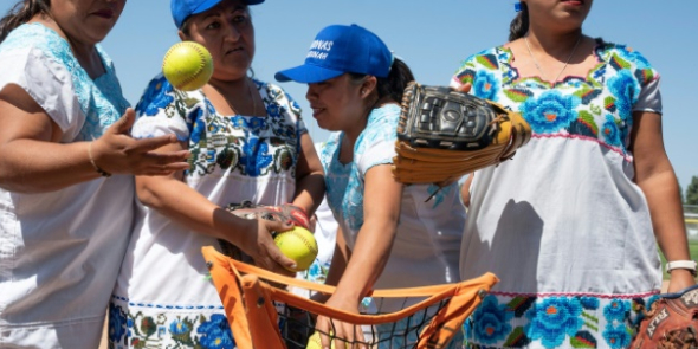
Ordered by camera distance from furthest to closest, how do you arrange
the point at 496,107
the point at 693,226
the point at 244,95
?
the point at 693,226, the point at 244,95, the point at 496,107

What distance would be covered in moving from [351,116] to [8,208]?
4.37 feet

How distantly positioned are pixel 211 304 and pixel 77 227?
1.84ft

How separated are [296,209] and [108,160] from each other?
0.77 metres

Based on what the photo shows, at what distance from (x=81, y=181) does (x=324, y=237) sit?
3.15m

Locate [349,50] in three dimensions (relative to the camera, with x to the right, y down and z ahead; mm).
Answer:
(2, -482, 3144)

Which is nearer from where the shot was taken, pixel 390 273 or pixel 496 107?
pixel 496 107

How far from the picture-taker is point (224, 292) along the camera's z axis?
2.51 m

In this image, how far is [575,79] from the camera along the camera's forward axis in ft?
9.43

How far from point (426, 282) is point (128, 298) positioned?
1150 millimetres

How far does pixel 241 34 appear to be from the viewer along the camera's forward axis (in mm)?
3130

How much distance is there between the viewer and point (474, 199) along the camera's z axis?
3.02 meters

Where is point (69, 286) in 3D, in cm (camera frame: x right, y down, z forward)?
(-103, 41, 292)

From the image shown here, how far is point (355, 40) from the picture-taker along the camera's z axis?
3.16 m

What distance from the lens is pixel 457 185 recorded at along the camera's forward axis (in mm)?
3247

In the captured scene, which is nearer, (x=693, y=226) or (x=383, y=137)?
(x=383, y=137)

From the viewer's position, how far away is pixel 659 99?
296cm

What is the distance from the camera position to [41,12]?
123 inches

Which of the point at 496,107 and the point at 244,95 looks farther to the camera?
the point at 244,95

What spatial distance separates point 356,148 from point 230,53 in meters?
0.61

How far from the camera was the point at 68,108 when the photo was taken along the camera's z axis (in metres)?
2.78

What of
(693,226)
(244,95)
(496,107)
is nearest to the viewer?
(496,107)

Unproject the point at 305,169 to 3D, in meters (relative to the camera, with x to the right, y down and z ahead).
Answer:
(-0.18, -0.02, 3.34)
